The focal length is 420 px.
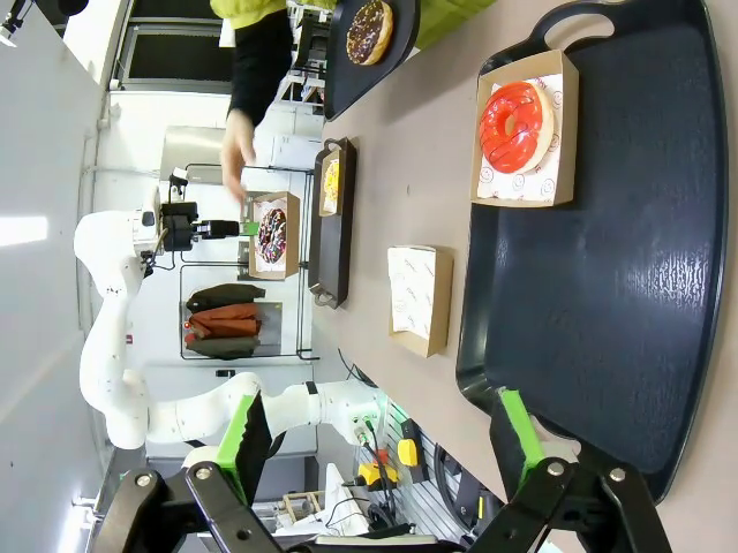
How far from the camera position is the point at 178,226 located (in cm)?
67.0

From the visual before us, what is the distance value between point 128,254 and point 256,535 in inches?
27.49

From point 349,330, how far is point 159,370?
407.5 cm

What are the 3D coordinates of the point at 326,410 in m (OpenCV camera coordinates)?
(-0.116, 0.328, 1.073)

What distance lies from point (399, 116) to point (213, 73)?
4731mm

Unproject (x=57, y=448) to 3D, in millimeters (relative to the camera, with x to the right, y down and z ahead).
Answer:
(-2669, 1375, 2644)

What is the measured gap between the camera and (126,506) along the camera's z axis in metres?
0.079

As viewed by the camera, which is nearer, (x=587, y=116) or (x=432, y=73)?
(x=587, y=116)

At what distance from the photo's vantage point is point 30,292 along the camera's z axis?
245.6cm

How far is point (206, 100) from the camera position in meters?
4.239

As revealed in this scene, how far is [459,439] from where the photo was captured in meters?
0.514

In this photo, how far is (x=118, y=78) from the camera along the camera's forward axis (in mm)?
3954

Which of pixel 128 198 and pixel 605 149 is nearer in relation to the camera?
pixel 605 149

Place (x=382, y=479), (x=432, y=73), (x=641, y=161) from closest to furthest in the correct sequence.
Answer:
(x=641, y=161) → (x=432, y=73) → (x=382, y=479)

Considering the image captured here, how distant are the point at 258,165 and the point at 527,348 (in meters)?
4.435

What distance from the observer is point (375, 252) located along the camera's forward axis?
2.580 feet

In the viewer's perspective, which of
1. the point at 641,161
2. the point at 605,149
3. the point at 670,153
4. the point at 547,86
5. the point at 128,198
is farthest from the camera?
the point at 128,198

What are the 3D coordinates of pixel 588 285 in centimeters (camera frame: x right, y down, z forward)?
(18.9, -0.2, 32.9)

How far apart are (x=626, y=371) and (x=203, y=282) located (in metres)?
4.500

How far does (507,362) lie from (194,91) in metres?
5.049

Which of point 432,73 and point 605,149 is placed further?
point 432,73

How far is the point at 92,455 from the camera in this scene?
11.637 ft

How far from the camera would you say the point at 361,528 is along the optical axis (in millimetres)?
1053
